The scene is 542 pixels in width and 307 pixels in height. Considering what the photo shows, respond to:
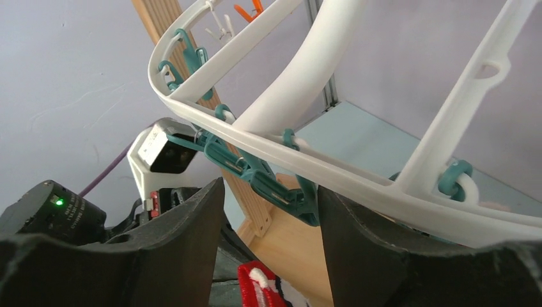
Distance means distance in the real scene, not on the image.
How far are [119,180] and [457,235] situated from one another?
2.371 feet

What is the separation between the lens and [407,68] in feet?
1.841

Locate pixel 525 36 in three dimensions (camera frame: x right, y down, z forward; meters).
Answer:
(0.335, -0.155, 0.363)

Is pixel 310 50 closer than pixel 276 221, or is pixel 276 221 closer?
pixel 310 50

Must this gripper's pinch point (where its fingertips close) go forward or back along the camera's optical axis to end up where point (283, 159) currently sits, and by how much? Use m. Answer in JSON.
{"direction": "back", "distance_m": 0.028}

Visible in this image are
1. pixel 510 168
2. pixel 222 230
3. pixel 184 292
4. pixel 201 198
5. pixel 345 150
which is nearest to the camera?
pixel 184 292

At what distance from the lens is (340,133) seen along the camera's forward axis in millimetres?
736

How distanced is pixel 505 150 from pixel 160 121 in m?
0.563

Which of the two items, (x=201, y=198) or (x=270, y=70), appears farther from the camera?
(x=270, y=70)

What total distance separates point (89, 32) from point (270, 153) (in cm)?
53.8

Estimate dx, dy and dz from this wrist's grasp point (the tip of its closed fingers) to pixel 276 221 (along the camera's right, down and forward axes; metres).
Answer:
(0.008, 0.131, 0.450)

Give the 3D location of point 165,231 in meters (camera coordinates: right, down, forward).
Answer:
(-0.031, 0.023, 0.079)

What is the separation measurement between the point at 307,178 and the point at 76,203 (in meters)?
0.209

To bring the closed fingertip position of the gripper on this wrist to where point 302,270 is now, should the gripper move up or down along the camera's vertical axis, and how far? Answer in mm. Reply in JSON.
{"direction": "down", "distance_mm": 201}

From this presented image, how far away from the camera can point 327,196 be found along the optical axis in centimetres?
11.9

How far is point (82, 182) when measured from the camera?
2.033 feet

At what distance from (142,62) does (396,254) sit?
0.619 m

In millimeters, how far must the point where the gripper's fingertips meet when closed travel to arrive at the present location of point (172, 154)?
121

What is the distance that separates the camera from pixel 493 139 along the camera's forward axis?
0.487 metres

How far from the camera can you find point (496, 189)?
20.34 inches

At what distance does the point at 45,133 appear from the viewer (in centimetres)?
53.5

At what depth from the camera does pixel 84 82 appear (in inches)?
20.67

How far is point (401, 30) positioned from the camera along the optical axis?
0.522m

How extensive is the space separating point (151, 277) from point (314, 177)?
7.4 centimetres

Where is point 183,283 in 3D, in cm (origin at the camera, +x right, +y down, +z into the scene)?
(-2.5, 3.6, 7.5)

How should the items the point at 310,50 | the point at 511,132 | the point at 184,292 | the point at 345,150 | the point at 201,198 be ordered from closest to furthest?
the point at 184,292
the point at 201,198
the point at 310,50
the point at 511,132
the point at 345,150

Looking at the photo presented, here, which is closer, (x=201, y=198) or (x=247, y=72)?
(x=201, y=198)
